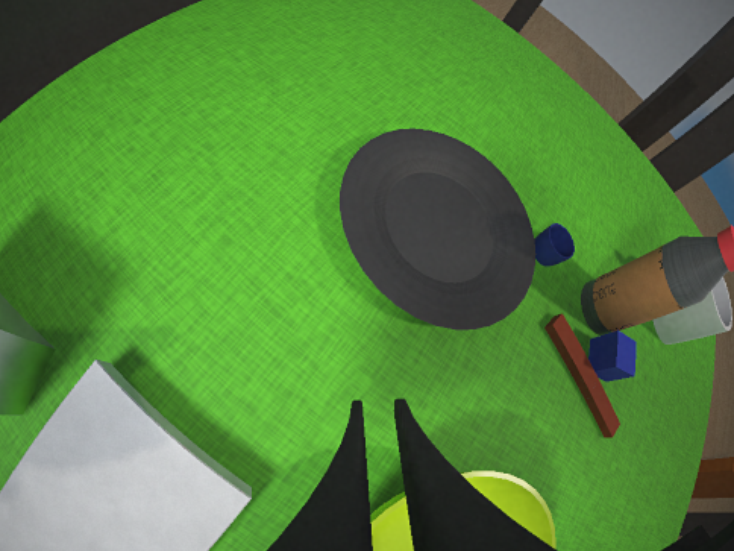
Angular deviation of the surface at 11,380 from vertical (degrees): 0
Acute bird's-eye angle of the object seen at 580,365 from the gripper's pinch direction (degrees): 57
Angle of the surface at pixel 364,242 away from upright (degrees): 76
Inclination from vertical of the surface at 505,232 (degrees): 67
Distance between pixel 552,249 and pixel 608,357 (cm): 10.2
